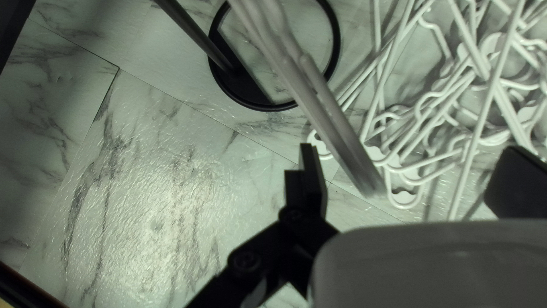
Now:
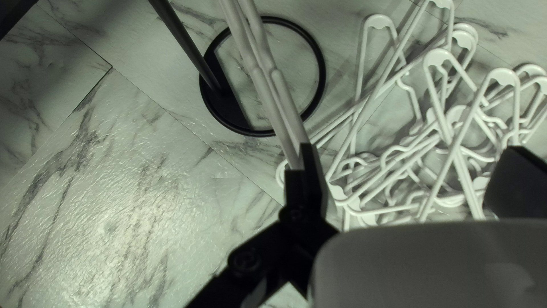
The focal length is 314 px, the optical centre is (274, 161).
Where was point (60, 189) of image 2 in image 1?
[101, 199]
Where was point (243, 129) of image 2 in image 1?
[264, 106]
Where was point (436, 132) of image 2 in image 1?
[470, 68]
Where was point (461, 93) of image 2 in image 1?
[492, 19]
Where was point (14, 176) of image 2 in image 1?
[56, 194]
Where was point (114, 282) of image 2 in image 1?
[173, 275]
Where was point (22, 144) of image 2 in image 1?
[55, 162]
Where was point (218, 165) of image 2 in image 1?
[246, 147]
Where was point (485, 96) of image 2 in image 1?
[522, 17]
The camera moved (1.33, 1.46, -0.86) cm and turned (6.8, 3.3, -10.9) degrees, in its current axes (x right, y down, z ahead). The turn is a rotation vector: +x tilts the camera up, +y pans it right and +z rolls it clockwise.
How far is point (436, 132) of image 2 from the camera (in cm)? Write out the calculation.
Same point in image 1: (470, 68)
Lens distortion: small
Without the rotation = (470, 68) rotated by (-6.8, -3.3, 10.9) degrees = (452, 144)
Parallax in x = 452 - 436 = 16 px
Pixels from centre = 452 - 274 = 178 px
Depth = (focal length * move right - pixels from centre * move ahead) / parallax = (314 * 1.33 - 178 * (-0.86)) / 16 = (417.62 - (-153.08)) / 16 = 570.7 / 16 = 35.7 cm
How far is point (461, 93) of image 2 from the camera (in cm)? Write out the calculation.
Same point in image 1: (492, 19)
Lens distortion: small
Without the rotation = (492, 19) rotated by (-6.8, -3.3, 10.9) degrees = (477, 104)
Parallax in x = 477 - 461 = 16 px
Pixels from centre = 477 - 274 = 203 px
Depth = (focal length * move right - pixels from centre * move ahead) / parallax = (314 * 1.33 - 203 * (-0.86)) / 16 = (417.62 - (-174.58)) / 16 = 592.2 / 16 = 37.0 cm
